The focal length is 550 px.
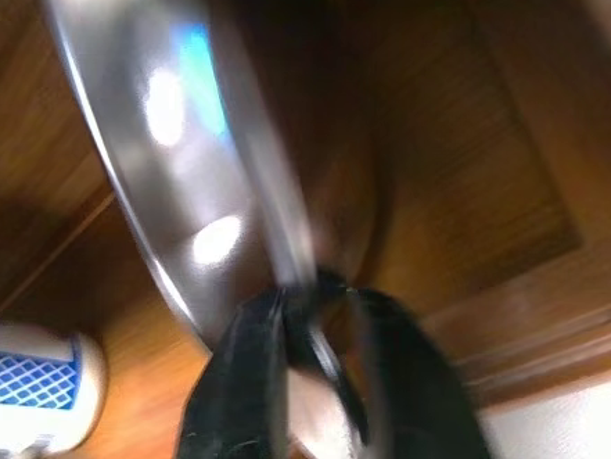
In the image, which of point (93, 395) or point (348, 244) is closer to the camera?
point (348, 244)

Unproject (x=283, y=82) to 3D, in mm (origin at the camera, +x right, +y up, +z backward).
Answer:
(-4, 27, -101)

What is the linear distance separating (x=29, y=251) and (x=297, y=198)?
0.31m

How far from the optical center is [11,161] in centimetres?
27.2

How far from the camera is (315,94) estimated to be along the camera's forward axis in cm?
11.2

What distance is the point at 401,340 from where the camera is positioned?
0.295ft

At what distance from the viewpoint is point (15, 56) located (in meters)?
0.22

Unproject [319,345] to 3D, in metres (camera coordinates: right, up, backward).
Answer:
(0.003, -0.021, -0.096)

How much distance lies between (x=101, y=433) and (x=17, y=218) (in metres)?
0.14

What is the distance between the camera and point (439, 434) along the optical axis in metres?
0.07

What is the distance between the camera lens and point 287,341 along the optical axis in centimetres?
9.8

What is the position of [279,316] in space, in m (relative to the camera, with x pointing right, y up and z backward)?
(-0.005, -0.016, -0.098)

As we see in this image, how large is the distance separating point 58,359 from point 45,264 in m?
0.12

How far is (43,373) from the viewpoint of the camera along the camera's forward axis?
0.818 feet

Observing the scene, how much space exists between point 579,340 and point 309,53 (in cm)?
8.4

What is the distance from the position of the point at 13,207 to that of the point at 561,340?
0.29 m

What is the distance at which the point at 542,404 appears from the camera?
0.402 ft

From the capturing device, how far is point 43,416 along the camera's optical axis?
0.25 meters

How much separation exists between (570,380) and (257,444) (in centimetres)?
8.1
